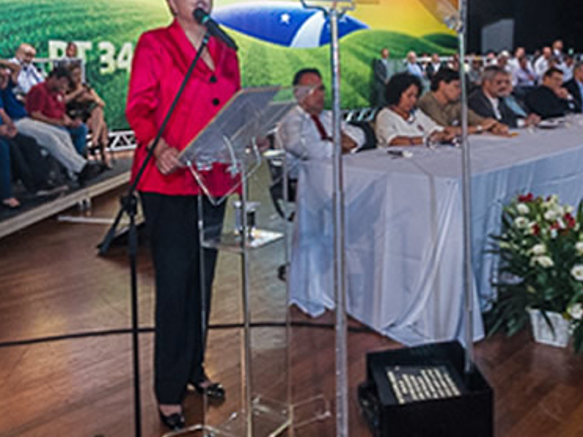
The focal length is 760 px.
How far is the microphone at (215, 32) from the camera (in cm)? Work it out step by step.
Edge pixels: (198, 8), (237, 51)
True size across the line of sight ≈ 13.2 cm
Size in pixels = √((237 - 198)² + (51 - 8)²) = 58 px
Depth = focal length · true size / size in pixels = 760 · 13.2 / 58 = 173.0 cm
